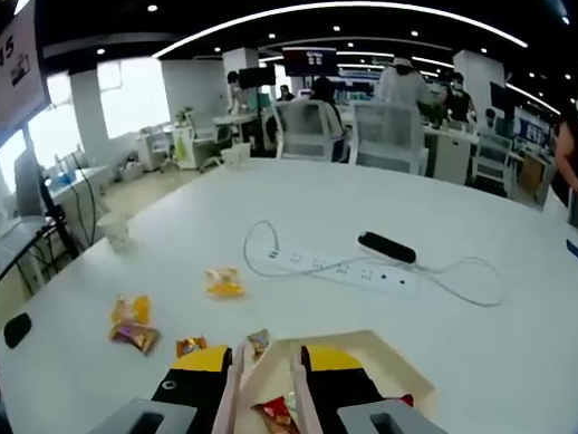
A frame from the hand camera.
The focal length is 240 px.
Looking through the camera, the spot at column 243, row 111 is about 404.8 cm away.
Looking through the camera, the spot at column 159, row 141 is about 383.7 cm away.
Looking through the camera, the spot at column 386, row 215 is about 53.6 cm away.
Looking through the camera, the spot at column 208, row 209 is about 62.0 cm away.
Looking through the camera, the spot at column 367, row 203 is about 59.8 cm away.
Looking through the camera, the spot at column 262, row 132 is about 391.8 cm away.
